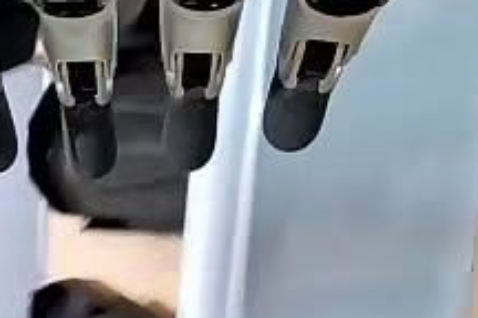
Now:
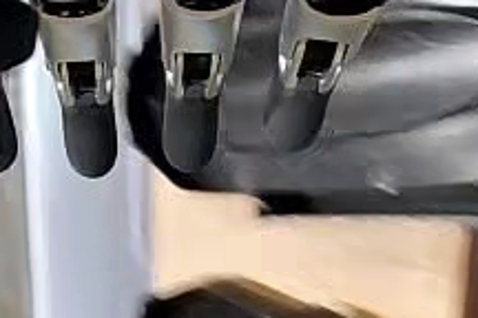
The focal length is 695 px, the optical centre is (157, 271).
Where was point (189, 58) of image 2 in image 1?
on the gripper
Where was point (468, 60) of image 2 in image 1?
hidden
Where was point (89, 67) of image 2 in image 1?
on the gripper
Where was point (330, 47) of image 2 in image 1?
on the gripper
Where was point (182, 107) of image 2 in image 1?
on the gripper
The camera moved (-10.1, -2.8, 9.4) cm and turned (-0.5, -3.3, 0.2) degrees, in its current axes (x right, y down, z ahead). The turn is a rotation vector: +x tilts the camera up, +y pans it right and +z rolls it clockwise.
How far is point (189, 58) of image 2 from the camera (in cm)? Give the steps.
In image 1: it moves with the camera, so can't triangulate
Estimated depth: about 15.0 cm
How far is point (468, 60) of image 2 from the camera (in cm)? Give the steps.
In image 1: hidden, so can't triangulate
Estimated depth: about 28.3 cm
